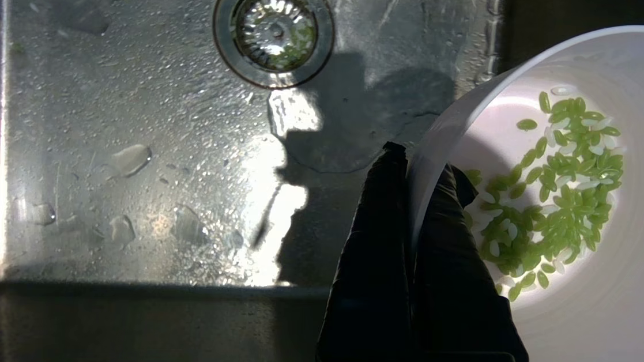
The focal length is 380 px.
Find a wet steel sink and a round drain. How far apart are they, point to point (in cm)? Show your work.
Wet steel sink: at (143, 152), depth ≈ 37.4 cm
Round drain: at (273, 31), depth ≈ 37.9 cm
Offset across the image ≈ 17.8 cm
Depth offset = 37.9 - 37.4 = 0.5 cm
Distance = √(offset across the image² + depth offset²) = √(17.8² + 0.5²) = 17.8 cm
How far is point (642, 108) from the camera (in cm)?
14.1
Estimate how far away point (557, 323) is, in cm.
15.9
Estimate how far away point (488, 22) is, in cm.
40.8
